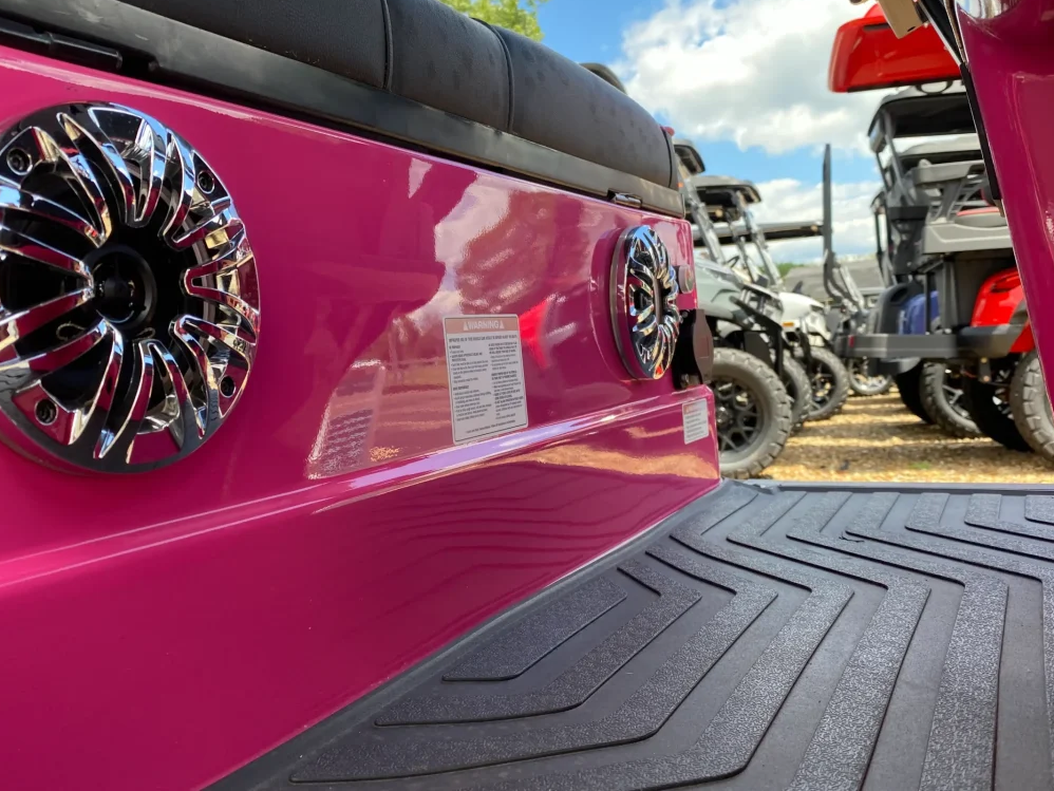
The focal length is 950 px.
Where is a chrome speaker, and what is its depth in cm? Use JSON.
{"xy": [93, 289], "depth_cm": 44.6}
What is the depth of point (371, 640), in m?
0.55
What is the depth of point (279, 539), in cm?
50.8
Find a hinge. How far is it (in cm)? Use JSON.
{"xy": [38, 39], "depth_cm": 45.3}
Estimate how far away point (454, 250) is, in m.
0.64
